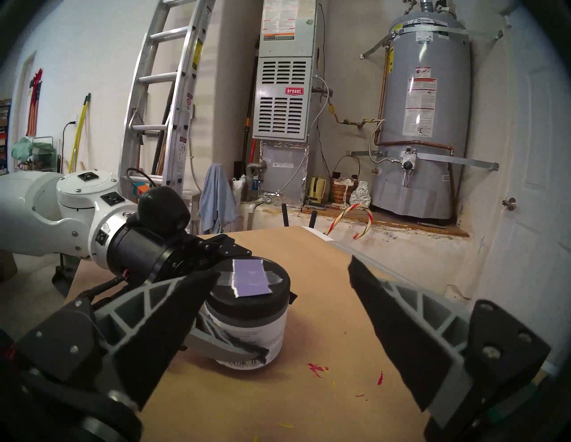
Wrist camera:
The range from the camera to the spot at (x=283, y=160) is 1553 mm.
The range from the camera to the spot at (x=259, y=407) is 149 mm.
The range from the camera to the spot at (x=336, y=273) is 359 mm.
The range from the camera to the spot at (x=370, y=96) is 1789 mm.
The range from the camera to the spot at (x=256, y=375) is 177 mm.
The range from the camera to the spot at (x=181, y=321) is 76 mm.
